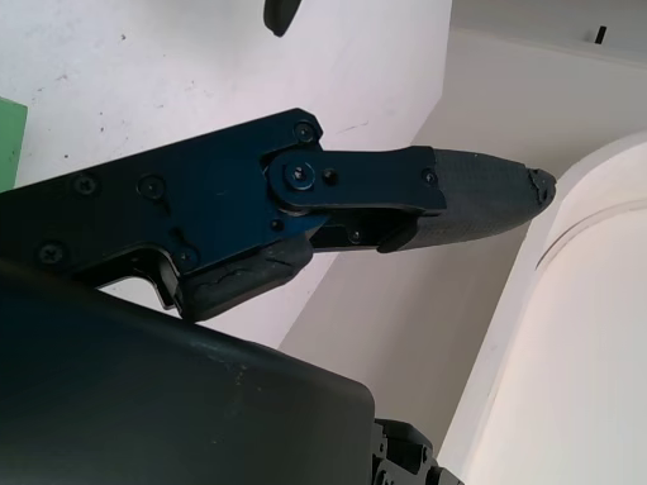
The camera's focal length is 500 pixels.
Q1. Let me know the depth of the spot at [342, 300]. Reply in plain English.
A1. It's 111.5 cm away.

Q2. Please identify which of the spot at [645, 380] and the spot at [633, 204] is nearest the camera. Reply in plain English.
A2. The spot at [645, 380], it seems.

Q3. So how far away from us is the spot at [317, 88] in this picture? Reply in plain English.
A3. 55.7 cm from the camera.

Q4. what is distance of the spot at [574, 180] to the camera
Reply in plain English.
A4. It's about 96.4 cm away.

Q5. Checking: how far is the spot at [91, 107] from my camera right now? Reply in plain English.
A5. Estimated at 31.5 cm.

